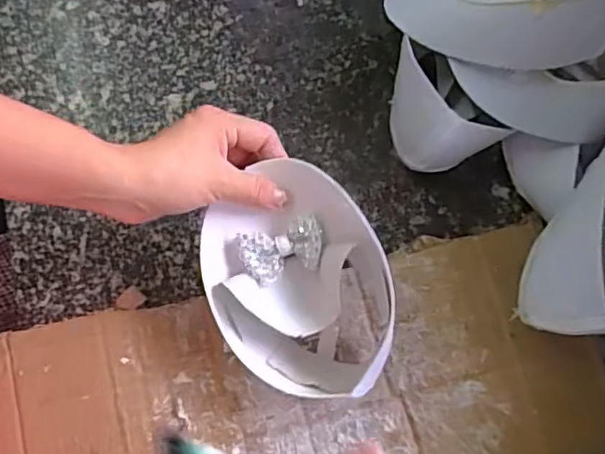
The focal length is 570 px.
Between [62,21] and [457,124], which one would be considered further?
[62,21]

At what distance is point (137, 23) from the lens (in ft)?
1.527

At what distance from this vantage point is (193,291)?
421 millimetres

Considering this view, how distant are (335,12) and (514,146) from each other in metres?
0.178

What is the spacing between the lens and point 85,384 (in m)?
0.397

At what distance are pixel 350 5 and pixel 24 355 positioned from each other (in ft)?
1.214

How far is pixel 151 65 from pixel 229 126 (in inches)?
6.05

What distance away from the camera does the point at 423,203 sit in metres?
0.440

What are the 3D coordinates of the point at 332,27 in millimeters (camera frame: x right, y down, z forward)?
(24, -163, 468)

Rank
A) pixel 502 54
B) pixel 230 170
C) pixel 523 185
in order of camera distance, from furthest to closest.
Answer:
pixel 523 185 > pixel 502 54 > pixel 230 170

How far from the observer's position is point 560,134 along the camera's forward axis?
406 mm

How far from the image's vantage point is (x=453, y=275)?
1.371ft

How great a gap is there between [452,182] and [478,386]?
0.151 meters

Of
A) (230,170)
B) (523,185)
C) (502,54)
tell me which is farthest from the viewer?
(523,185)

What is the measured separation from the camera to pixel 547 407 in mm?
401

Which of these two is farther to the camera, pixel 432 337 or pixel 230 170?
pixel 432 337

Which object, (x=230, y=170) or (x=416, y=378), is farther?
(x=416, y=378)

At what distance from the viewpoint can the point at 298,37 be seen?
1.528 feet

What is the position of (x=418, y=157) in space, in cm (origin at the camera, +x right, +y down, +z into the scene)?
(8.3, -5.0, 41.5)

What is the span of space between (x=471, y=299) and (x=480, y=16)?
0.194 metres

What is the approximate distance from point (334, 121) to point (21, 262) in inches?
10.35

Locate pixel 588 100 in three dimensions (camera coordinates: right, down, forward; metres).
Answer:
(0.194, -0.086, 0.399)

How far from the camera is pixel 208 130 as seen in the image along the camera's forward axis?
0.337m
